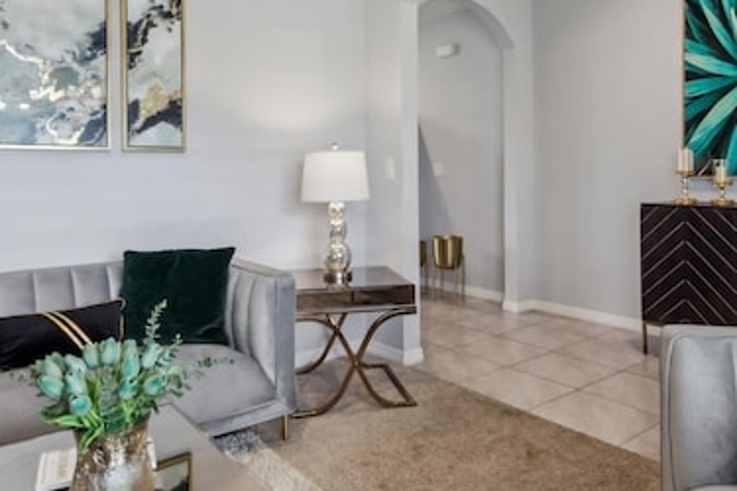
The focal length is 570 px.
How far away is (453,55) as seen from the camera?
551 centimetres

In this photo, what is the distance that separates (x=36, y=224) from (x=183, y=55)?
114 centimetres

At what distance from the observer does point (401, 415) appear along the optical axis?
2965 millimetres

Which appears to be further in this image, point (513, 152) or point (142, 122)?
point (513, 152)

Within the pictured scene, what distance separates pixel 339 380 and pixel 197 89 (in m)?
1.86

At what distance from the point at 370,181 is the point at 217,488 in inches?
103

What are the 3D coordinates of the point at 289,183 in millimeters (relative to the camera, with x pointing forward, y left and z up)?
(3576, 491, 401)

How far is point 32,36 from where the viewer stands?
2604 mm

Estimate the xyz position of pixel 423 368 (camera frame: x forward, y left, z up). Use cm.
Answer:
(368, -34, -74)

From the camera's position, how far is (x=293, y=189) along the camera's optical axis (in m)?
3.59

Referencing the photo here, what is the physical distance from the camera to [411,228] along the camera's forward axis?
370 centimetres

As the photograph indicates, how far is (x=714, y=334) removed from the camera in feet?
5.11

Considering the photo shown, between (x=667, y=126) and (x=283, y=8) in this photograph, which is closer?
(x=283, y=8)

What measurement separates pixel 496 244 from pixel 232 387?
3.50 metres

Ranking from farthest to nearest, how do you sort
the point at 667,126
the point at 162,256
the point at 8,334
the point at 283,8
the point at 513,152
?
the point at 513,152 > the point at 667,126 > the point at 283,8 > the point at 162,256 > the point at 8,334

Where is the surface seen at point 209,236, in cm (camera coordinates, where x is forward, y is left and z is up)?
(329, 90, 7)

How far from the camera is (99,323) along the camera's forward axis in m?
2.43

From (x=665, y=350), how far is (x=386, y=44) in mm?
2669

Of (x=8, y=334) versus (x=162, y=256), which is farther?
(x=162, y=256)

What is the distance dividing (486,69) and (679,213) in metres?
2.31

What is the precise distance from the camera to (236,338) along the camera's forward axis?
2725 millimetres

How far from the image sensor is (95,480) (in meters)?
1.24

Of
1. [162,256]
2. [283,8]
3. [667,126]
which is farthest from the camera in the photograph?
[667,126]
